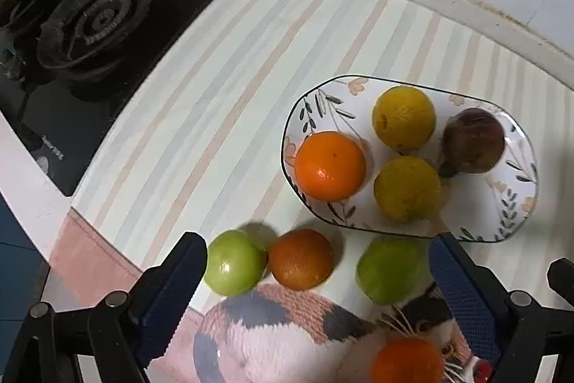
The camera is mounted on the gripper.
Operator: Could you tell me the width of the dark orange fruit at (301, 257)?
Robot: 5.2cm.
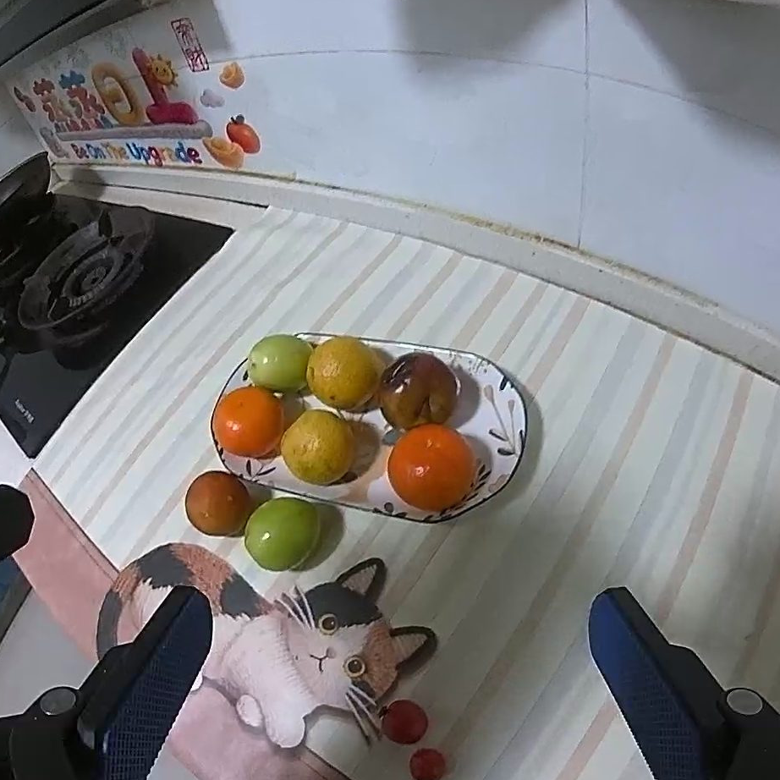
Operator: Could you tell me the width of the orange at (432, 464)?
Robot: 6.2cm.
